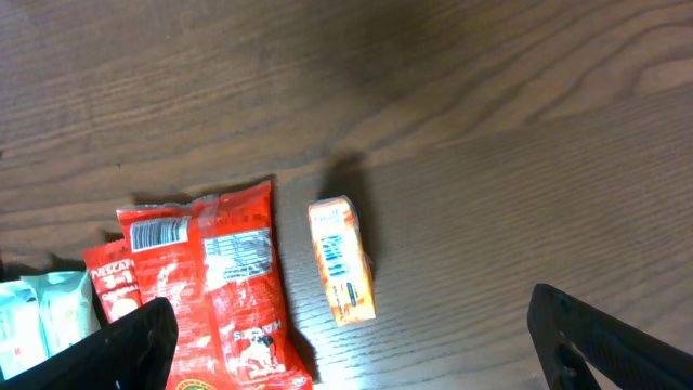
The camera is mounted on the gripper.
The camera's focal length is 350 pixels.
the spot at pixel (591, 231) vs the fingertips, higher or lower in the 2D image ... Higher
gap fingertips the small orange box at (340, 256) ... 0.113m
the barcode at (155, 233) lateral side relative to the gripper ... Left
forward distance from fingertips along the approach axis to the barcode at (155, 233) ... 0.132m
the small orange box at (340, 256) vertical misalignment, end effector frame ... Down 0.049m
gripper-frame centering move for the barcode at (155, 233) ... Left 0.128m, then down 0.052m
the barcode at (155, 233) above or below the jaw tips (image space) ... Above
